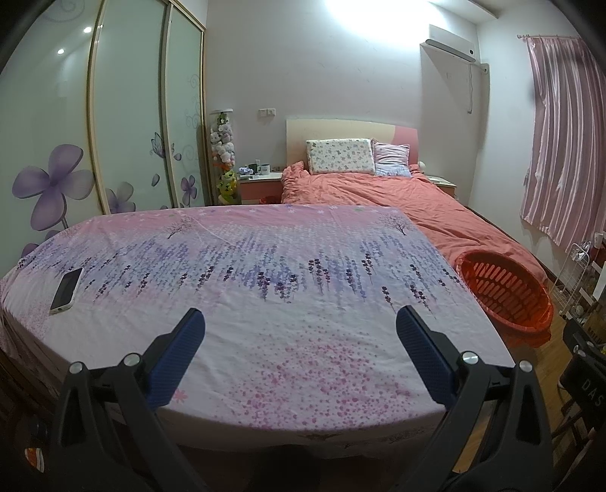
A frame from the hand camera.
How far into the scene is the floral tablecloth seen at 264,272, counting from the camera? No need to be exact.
It's roughly 15 in from the lens.
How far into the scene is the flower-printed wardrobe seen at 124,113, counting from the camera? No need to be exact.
It's roughly 34 in from the lens.
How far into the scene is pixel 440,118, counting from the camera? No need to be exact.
It's roughly 83 in from the lens.
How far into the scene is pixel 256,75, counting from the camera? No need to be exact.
It's roughly 73 in from the lens.
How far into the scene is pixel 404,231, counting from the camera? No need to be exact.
It's roughly 20 in from the lens.
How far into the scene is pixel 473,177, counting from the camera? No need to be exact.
It's roughly 97 in from the lens.
